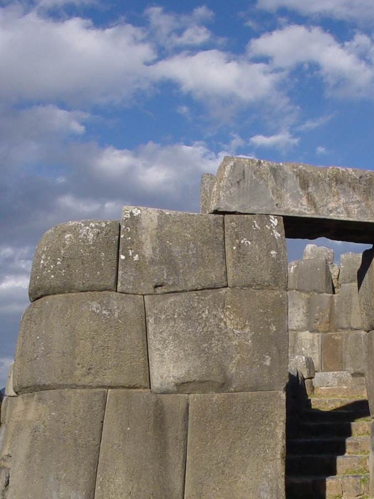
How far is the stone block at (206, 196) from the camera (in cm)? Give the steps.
Endpoints: (208, 173), (204, 213)
Actual size: about 34.7 cm
Size in pixels = sqrt((208 - 204)^2 + (213 - 173)^2) = 40 px
Focal length: about 720 px
Depth = focal length * actual size / size in pixels = 720 * 34.7 / 40 = 624.6 cm
